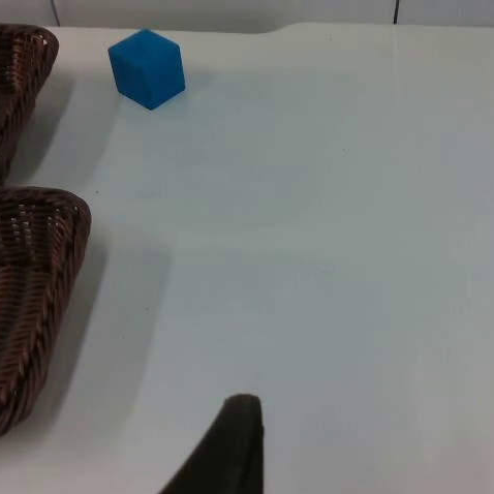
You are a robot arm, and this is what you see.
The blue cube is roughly 74 millimeters across.
